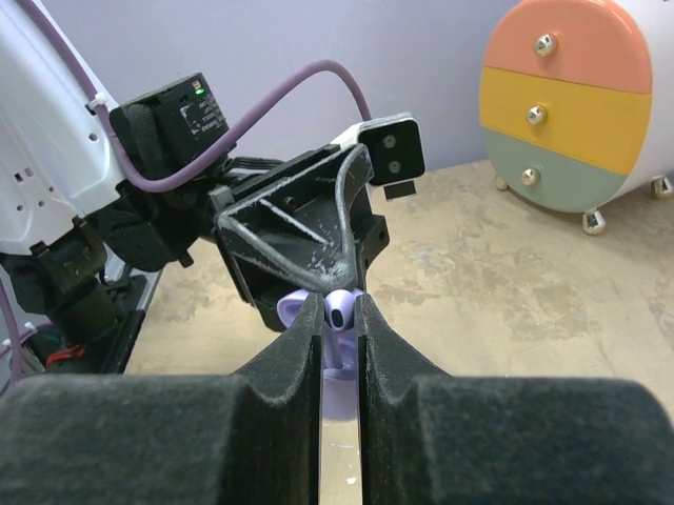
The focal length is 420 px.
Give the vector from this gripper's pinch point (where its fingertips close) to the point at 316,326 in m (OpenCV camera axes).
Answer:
(-0.006, 0.002, -0.042)

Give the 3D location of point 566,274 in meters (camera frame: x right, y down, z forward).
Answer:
(0.244, 0.018, 0.452)

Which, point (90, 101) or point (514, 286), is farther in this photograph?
point (514, 286)

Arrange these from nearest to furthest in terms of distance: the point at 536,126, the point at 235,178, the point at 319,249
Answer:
the point at 319,249 < the point at 235,178 < the point at 536,126

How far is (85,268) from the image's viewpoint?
1.404 ft

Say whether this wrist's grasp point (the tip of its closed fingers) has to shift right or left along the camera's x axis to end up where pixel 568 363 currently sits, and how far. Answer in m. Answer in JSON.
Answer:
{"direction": "right", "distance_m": 0.199}

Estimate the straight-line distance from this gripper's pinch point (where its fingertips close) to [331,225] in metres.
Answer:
0.061

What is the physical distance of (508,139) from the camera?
21.17 inches

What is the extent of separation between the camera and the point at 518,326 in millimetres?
404

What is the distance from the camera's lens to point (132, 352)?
47.1 centimetres

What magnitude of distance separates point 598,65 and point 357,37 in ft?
1.124

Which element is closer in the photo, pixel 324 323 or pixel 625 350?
pixel 324 323

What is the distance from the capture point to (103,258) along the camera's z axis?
17.77 inches

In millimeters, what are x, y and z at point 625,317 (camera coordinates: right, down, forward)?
(268, 57, 390)

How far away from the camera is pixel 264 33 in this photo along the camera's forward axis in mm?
591

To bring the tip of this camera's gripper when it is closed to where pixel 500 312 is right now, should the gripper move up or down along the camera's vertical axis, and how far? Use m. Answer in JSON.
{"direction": "down", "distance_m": 0.040}

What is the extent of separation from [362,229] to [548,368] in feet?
0.751

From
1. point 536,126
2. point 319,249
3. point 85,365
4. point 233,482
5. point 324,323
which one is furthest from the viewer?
point 536,126

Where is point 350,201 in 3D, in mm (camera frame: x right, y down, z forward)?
(3, -31, 224)

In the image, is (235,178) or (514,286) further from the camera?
(514,286)

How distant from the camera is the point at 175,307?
52.4cm

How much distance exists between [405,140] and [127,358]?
1.287 ft

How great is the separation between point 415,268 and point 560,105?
0.240 metres

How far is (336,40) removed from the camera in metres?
0.607

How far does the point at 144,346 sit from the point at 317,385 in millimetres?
474

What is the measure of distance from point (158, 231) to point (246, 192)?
0.119 m

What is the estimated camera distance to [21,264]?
0.386m
